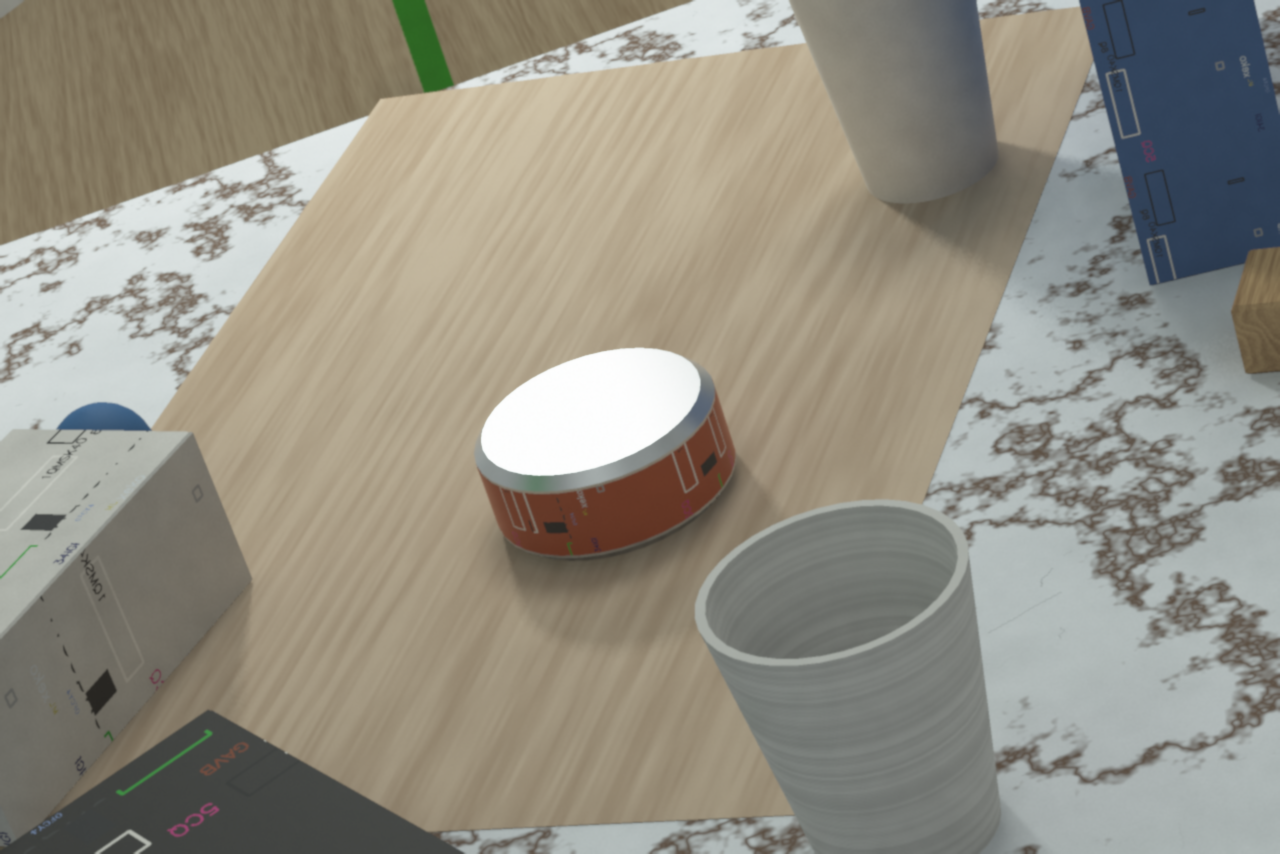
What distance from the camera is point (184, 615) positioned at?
124.1 centimetres

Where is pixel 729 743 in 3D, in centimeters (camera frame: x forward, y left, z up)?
(110.8, -2.7, -9.6)

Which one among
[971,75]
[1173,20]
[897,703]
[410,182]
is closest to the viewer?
[897,703]

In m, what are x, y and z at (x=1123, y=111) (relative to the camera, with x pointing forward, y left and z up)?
(1.236, -0.163, 0.107)

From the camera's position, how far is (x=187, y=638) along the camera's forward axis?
124.2cm

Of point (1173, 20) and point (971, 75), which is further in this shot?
point (971, 75)

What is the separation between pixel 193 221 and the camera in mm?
1548

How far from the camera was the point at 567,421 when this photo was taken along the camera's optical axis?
4.046 feet

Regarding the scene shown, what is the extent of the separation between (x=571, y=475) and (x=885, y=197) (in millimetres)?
235

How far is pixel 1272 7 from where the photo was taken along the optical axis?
1429mm

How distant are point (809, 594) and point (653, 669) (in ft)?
0.403

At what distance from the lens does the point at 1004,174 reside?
1373 millimetres

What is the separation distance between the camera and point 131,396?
4.672ft

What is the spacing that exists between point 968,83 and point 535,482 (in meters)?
0.258

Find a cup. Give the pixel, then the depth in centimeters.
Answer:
[872,707], 98.2 centimeters

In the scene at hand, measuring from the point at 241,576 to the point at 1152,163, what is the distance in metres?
0.344

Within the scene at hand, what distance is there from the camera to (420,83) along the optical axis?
12.374ft

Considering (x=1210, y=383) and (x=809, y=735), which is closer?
(x=809, y=735)
